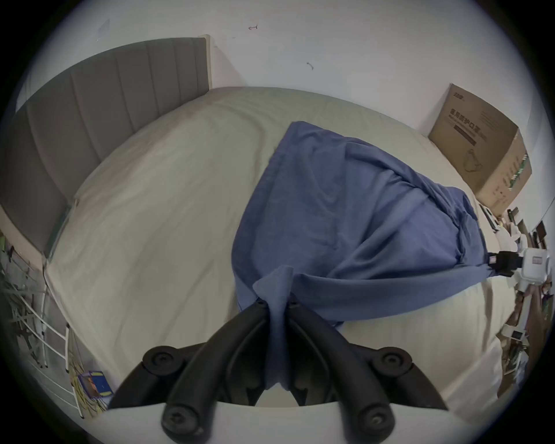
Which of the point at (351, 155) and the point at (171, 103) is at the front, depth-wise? point at (351, 155)
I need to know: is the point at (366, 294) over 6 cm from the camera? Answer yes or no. yes
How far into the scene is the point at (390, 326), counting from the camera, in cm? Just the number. 12.8
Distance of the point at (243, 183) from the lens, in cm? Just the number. 23.0
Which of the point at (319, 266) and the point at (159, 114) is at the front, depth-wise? point at (319, 266)
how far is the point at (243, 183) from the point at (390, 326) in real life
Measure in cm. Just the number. 26.3
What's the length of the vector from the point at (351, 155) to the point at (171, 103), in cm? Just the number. 74.6
